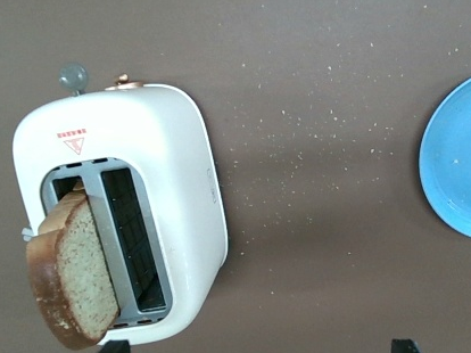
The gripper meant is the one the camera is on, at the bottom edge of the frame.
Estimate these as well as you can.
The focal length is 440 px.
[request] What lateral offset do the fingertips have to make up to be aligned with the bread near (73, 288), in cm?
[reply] About 14.5 centimeters to the left.
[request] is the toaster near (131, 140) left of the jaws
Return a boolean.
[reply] True
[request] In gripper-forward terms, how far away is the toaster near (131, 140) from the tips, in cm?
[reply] Roughly 18.5 centimeters ahead of the tips.
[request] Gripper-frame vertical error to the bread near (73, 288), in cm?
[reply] You'd move 2.7 centimeters down.
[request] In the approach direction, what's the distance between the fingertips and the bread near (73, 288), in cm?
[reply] 14.6 centimeters forward.
